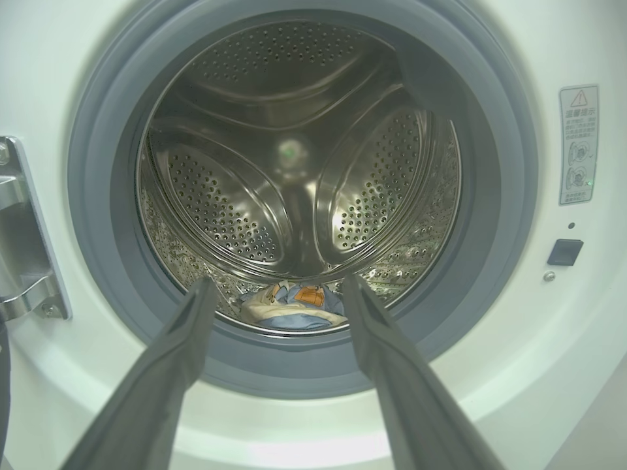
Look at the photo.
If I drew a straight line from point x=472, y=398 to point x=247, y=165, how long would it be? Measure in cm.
Close to 45.1 cm.
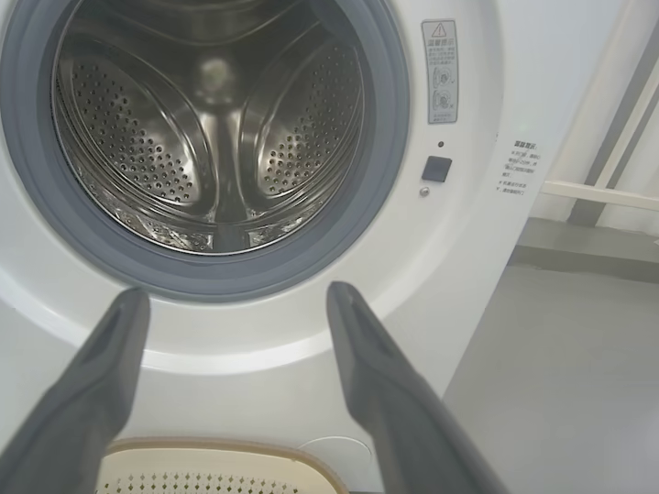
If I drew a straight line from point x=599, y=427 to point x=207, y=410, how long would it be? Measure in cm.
Close to 77.4 cm.
